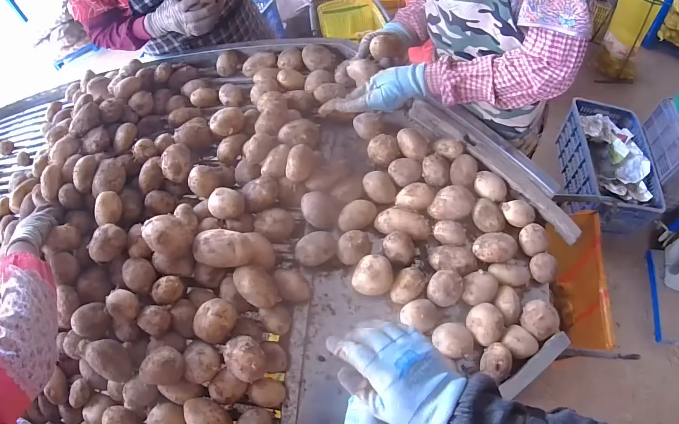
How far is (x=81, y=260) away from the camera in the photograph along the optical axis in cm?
53.5

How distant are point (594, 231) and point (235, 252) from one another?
2.297 ft

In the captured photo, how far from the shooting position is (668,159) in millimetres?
973

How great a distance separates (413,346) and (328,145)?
459 millimetres

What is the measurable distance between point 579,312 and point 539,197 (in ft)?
1.398

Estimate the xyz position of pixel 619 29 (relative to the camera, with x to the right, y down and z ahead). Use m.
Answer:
(1.392, -1.014, 1.331)

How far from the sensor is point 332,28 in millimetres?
1187

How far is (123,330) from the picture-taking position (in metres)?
0.495

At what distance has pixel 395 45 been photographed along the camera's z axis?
63.8cm

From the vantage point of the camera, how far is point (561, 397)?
3.363ft

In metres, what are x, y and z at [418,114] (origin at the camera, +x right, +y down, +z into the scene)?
(0.152, -0.195, 0.702)

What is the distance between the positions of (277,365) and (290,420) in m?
0.092

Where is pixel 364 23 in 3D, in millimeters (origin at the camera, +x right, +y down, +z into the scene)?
(75, -645, 1143)

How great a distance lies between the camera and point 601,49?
5.020ft

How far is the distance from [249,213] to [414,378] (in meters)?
0.392

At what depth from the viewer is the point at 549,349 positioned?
18.51 inches

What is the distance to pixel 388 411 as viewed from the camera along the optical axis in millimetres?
301

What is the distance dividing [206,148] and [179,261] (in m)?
0.249
